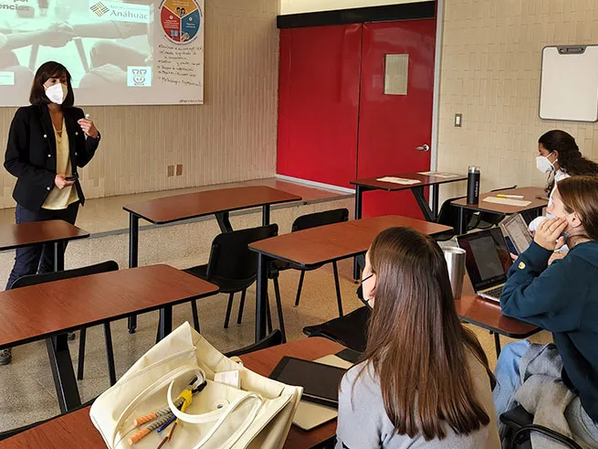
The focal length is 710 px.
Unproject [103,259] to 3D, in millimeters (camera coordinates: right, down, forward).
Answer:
(-1430, 254, 5163)

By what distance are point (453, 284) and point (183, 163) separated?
5374mm

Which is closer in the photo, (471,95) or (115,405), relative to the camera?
(115,405)

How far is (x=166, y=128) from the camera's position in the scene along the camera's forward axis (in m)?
7.38

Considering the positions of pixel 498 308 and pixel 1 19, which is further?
pixel 1 19

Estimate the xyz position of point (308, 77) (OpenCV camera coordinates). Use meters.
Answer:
(0.10, -1.64, 7.97)

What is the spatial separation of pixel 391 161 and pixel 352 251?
157 inches

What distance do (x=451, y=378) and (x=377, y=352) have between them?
0.50 feet

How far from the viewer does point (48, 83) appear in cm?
378

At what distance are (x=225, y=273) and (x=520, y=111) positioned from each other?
328 centimetres

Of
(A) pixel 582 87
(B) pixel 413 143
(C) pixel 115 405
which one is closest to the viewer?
(C) pixel 115 405

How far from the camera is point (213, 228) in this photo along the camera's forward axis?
5.78m

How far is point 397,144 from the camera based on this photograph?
23.1 ft

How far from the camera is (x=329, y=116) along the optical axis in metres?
7.77

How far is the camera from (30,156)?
3.86 m

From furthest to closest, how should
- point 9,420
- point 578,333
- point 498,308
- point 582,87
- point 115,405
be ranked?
1. point 582,87
2. point 9,420
3. point 498,308
4. point 578,333
5. point 115,405

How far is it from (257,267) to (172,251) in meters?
2.10

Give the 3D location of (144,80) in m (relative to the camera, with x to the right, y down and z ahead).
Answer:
(-1.55, -1.45, 7.11)

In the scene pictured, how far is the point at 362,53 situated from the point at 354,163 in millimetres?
1125

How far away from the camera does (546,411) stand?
214cm

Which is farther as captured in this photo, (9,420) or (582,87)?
(582,87)

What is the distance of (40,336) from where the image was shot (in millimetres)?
2129

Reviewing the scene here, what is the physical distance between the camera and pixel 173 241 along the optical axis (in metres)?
5.52
